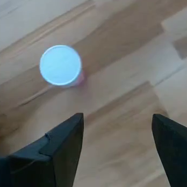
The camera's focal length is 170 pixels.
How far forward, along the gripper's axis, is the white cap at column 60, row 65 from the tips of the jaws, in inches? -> 0.7 inches.
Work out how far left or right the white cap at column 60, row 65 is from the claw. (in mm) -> Left 40 millimeters.
